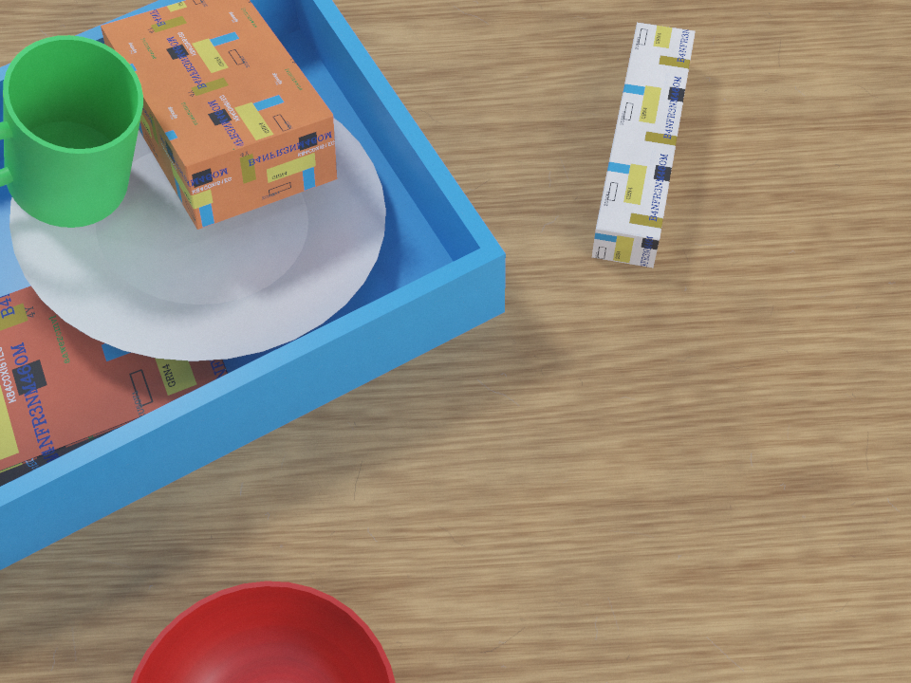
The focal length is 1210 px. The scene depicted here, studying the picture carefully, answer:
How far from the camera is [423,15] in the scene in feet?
3.054

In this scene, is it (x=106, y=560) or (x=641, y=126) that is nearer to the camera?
(x=106, y=560)

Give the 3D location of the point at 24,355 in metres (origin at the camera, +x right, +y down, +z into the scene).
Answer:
(-0.276, 0.009, 0.776)

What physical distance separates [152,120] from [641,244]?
32.6 cm

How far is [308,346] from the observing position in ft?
2.358

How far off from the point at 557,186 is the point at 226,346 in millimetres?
263

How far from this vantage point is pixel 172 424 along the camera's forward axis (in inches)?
27.68

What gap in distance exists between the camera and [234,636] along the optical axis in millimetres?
696

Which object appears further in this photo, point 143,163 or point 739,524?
point 143,163

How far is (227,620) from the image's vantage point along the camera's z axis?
690 millimetres

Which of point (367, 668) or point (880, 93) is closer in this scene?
point (367, 668)

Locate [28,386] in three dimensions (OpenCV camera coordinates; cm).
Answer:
(-26.9, 2.8, 76.5)

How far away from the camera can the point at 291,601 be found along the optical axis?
687mm

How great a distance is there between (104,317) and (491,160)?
0.292 metres

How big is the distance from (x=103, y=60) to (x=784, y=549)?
1.670ft

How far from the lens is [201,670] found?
2.269ft

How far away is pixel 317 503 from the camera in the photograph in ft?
2.471
